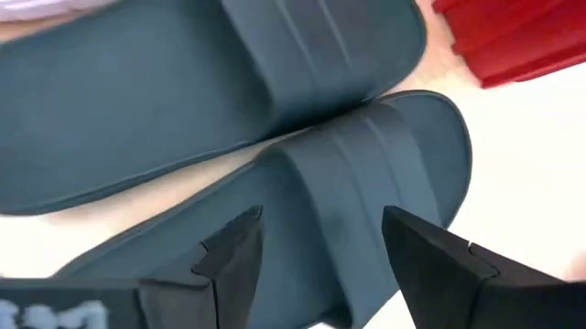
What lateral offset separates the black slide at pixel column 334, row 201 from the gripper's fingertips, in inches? 0.3 right
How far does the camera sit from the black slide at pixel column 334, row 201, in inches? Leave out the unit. 5.0
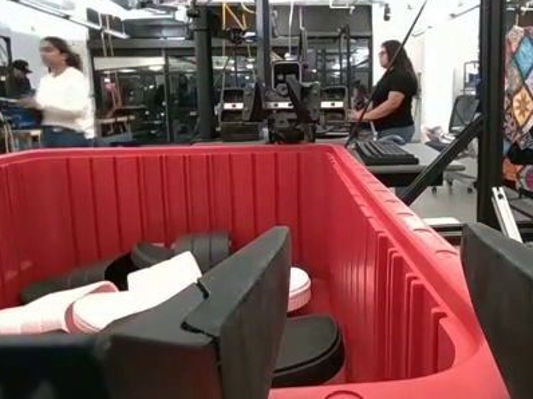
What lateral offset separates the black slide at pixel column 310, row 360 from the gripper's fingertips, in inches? 1.2 left
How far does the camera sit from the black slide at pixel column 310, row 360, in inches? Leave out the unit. 14.1
